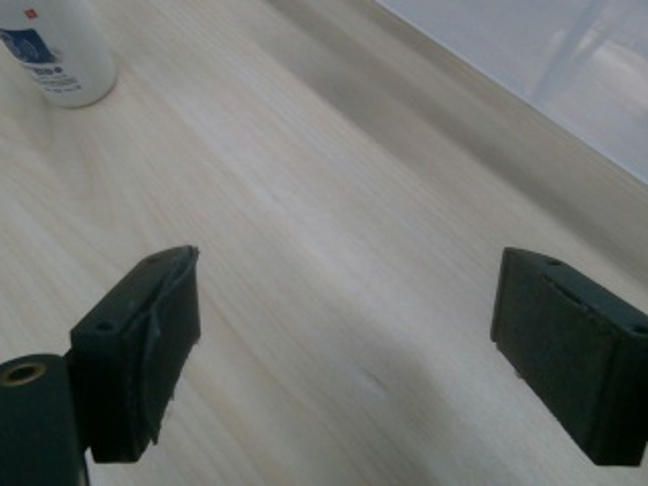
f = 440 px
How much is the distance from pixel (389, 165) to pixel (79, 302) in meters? 0.120 m
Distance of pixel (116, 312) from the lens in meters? 0.067 m
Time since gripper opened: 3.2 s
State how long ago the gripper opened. The gripper opened 3.2 s ago.
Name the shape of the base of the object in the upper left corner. Round
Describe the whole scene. Two black gripper fingers are held open over a pale wood-grain surface with nothing between them. Part of a white container with a blue label is at the upper left. A smooth, whitish translucent surface or panel fills the upper right corner.
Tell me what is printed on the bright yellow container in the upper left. The container there is white, not yellow, and it has a dark blue label area, a small red mark and some text that is too blurry to read.
